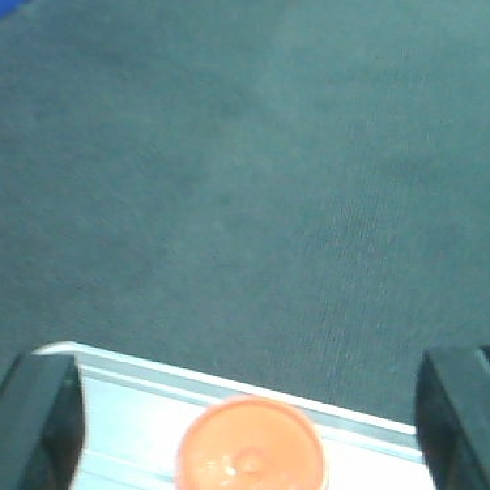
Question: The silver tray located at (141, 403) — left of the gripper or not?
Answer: Yes

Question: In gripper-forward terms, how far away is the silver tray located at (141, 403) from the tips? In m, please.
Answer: 0.141 m

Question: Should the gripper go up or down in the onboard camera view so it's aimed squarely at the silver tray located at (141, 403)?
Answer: Down

